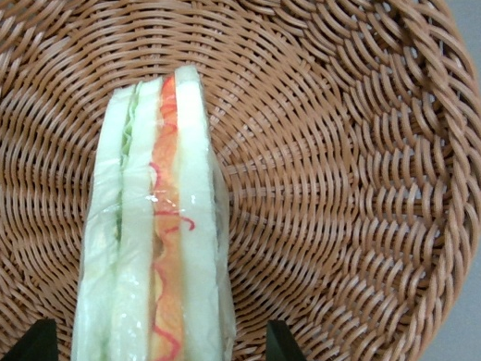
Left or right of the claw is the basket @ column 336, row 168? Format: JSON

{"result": "right"}

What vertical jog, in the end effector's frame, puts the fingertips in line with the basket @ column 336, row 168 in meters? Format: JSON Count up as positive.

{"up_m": 0.069}

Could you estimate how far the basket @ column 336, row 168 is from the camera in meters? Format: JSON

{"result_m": 0.197}

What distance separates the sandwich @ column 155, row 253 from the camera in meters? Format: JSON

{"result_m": 0.126}

